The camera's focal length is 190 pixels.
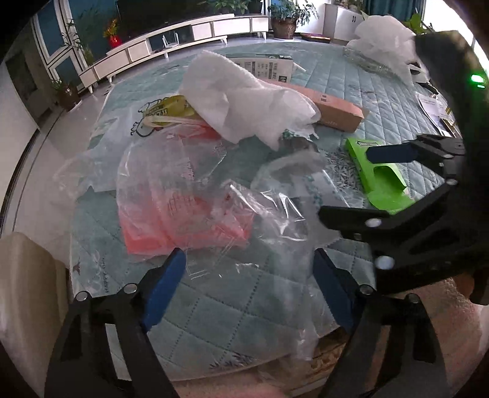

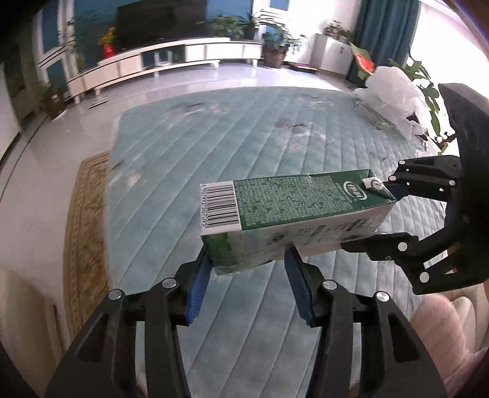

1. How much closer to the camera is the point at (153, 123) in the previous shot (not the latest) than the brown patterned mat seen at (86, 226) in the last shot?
46.4 cm
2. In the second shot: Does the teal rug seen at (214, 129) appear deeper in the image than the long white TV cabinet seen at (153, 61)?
no
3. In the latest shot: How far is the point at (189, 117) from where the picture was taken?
36.2 cm
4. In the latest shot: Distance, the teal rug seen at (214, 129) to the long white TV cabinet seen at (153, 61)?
234.3 cm
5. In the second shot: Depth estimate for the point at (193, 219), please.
22.5 cm
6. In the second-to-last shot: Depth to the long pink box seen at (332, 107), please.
18.8 cm
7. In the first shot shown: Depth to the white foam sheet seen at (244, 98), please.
18.4 cm
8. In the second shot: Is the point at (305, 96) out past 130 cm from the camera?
no
